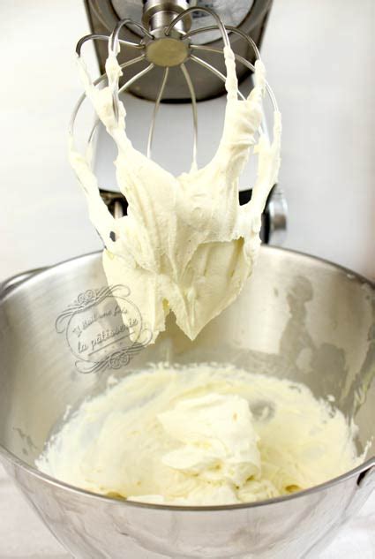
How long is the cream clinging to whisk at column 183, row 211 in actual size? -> The length of the cream clinging to whisk at column 183, row 211 is about 0.155 metres.
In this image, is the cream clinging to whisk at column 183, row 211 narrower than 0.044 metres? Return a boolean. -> False
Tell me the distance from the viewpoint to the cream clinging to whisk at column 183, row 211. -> The cream clinging to whisk at column 183, row 211 has a depth from the camera of 0.431 metres.
